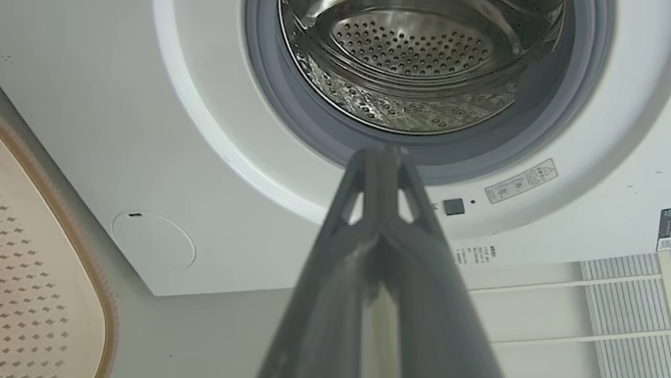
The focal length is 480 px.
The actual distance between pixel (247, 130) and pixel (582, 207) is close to 37.7 centimetres.
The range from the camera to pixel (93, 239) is 68.9 centimetres.
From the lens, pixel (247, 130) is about 54.4 centimetres away.
